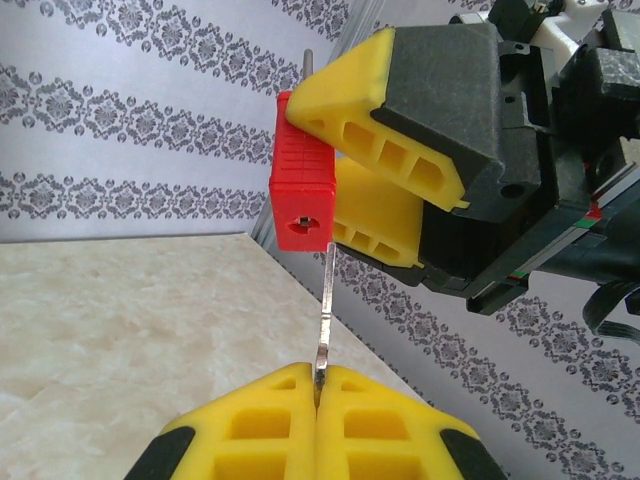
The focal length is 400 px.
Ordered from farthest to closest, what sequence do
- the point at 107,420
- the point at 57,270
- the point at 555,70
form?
the point at 57,270
the point at 107,420
the point at 555,70

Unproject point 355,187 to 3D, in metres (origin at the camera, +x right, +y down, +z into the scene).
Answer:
(0.017, -0.023, 0.162)

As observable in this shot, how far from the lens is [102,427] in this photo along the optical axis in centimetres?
38.5

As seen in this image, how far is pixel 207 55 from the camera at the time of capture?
598mm

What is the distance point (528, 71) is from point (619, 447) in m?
0.65

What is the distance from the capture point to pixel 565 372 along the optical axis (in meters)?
0.59

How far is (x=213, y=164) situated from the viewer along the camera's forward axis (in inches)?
28.76

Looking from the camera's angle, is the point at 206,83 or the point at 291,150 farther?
the point at 206,83

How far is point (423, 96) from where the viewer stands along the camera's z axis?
0.11 metres

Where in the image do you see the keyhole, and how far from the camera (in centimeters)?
[303,221], 13.7 centimeters

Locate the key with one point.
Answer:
(322, 320)

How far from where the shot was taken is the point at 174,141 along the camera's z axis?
0.65 metres

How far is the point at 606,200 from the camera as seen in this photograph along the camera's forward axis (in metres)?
0.10

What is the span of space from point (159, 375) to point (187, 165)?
37.1 cm

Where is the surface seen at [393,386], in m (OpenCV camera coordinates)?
(0.134, 0.240, 0.657)

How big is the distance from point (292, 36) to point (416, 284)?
650 mm

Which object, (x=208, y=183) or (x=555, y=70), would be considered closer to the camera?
(x=555, y=70)

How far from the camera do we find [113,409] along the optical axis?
40.6 cm

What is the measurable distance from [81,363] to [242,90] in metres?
0.49
